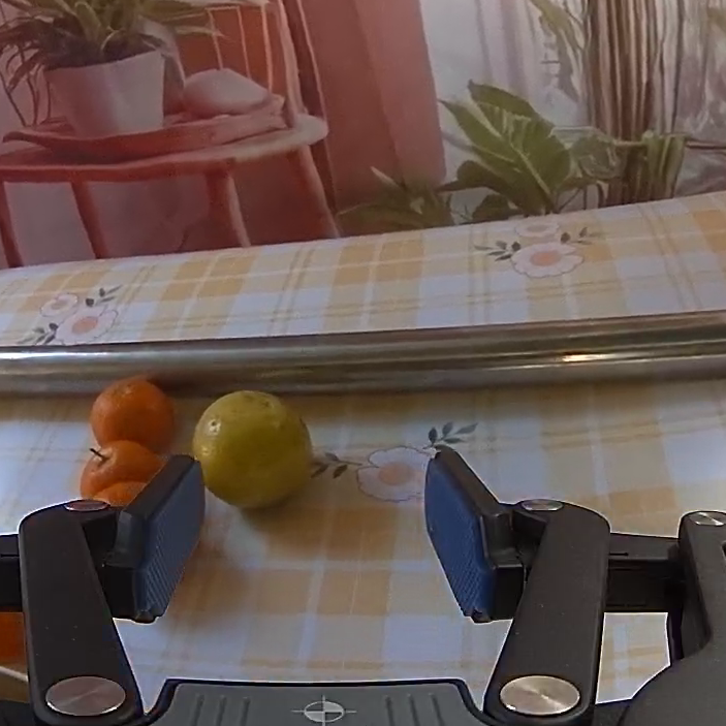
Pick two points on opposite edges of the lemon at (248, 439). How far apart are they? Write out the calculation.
Physical size ≈ 4.6 cm
Edges: (231, 394), (274, 503)
Size in pixels = √((274 - 231)² + (503 - 394)²) = 117 px
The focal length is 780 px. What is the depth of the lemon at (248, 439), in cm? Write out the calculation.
Distance from the camera = focal length · physical size / size in pixels = 780 · 4.6 / 117 = 30.7 cm
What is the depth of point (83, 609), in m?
0.071
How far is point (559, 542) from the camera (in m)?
0.090
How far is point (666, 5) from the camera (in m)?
0.578
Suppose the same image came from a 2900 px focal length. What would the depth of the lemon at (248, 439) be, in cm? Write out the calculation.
Distance from the camera = focal length · physical size / size in pixels = 2900 · 4.6 / 117 = 114.0 cm
